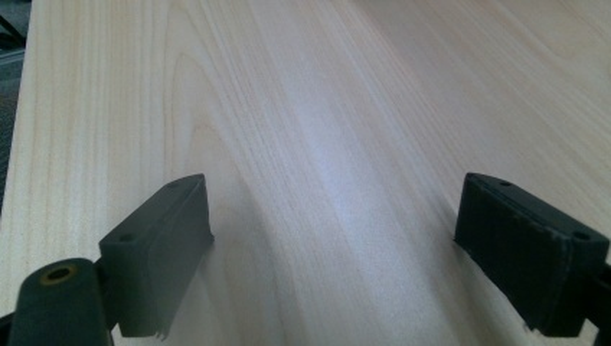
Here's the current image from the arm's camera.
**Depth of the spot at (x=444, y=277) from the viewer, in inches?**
Roughly 3.7 inches from the viewpoint.

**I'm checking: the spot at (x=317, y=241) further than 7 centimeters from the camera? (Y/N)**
Y.

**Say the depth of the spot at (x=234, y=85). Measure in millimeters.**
I'd say 135 millimeters.

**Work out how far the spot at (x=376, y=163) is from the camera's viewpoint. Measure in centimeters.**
It's 11.5 centimeters away.

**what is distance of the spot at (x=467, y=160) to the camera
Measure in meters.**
Depth: 0.115 meters.

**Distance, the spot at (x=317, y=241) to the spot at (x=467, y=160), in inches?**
About 2.5 inches apart.

